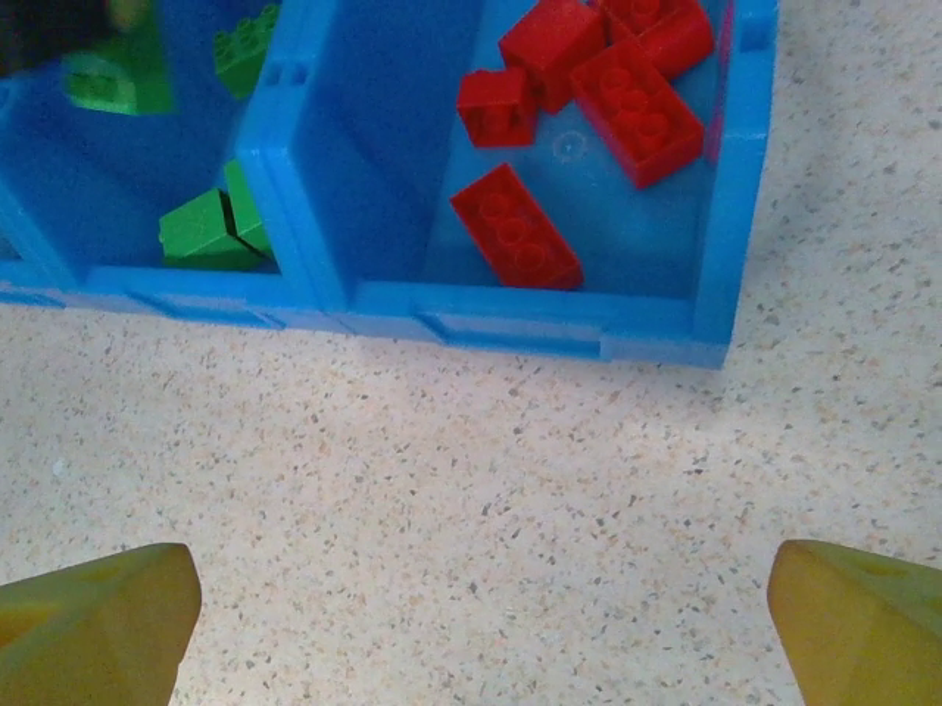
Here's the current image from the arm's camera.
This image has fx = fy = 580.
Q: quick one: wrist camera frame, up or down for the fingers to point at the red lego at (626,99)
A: up
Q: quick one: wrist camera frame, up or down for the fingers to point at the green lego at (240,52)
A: up
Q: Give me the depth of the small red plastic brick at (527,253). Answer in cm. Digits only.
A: 24.8
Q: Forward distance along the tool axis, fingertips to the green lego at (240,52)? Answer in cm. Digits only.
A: 28.3
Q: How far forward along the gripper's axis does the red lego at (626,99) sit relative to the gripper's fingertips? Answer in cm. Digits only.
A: 21.4
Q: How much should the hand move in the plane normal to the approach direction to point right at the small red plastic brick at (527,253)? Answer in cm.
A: 2.1 right, 0.3 up
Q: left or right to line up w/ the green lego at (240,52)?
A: left
